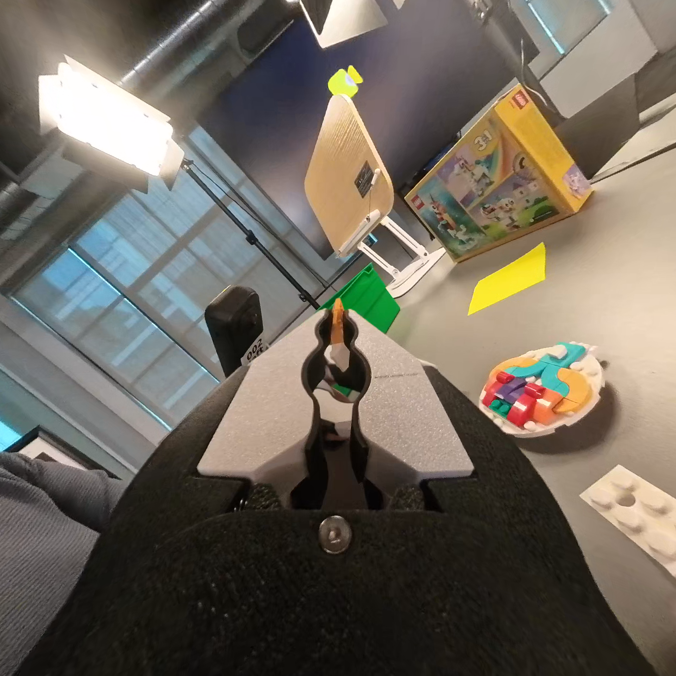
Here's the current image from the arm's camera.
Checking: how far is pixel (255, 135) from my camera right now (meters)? Roughly 1.50 meters.
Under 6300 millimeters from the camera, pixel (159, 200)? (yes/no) Yes.
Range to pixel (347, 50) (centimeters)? Around 149 centimeters.
